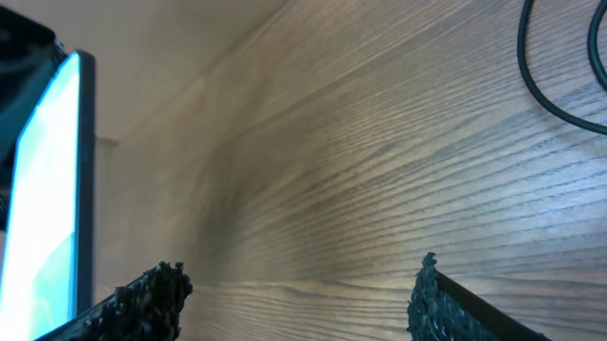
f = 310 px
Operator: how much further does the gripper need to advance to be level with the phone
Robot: Around 2.4 cm.
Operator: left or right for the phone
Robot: Left.
